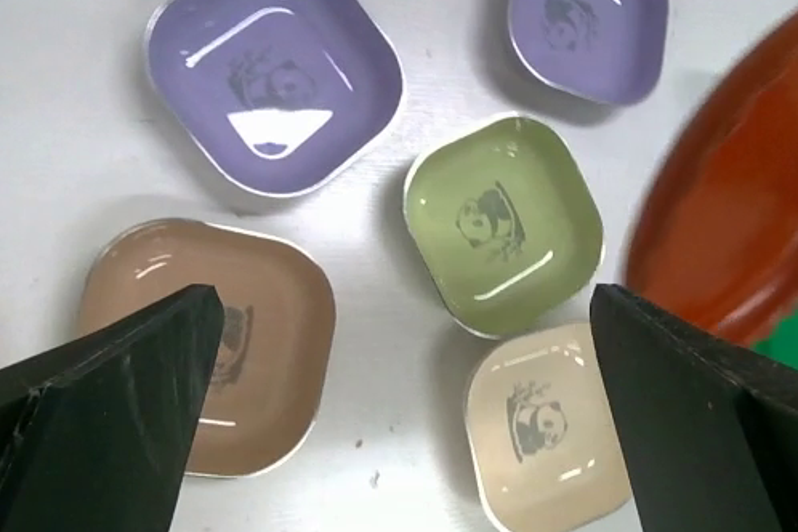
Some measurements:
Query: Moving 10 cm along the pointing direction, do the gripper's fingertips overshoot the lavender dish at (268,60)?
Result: No
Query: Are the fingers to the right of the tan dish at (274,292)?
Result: Yes
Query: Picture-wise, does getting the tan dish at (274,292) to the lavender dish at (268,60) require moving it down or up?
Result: up
